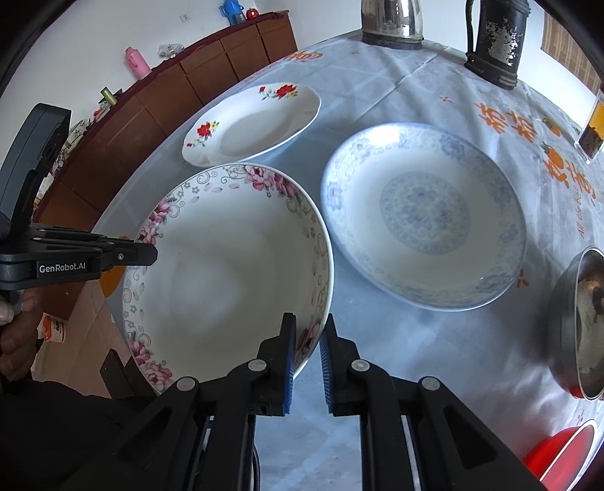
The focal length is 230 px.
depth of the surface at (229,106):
0.270 m
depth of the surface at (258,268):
0.160 m
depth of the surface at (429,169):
0.186 m
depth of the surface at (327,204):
0.162 m
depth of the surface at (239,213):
0.171 m
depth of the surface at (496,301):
0.137 m
